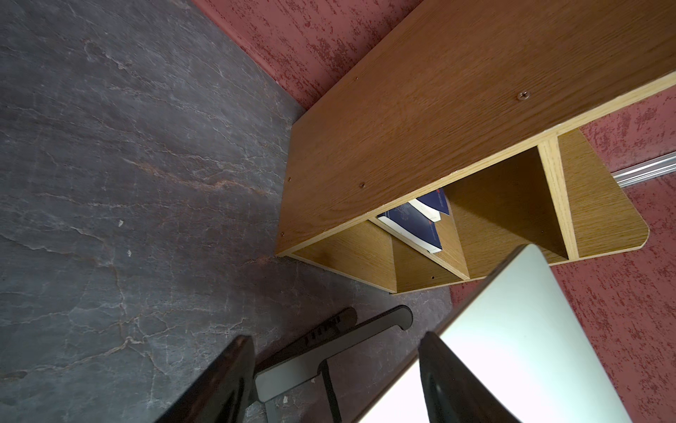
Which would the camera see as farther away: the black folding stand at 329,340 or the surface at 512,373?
the black folding stand at 329,340
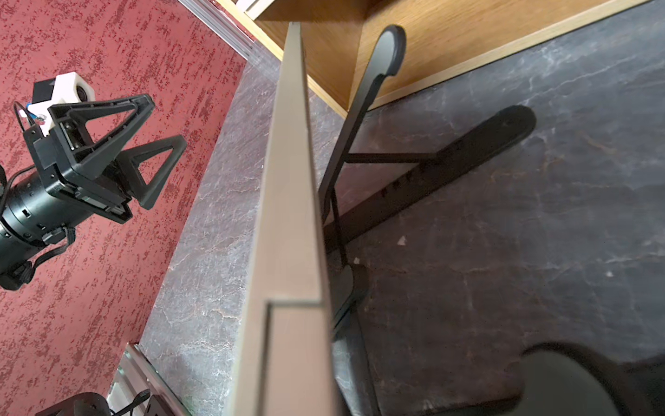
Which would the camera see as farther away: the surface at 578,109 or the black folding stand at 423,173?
the black folding stand at 423,173
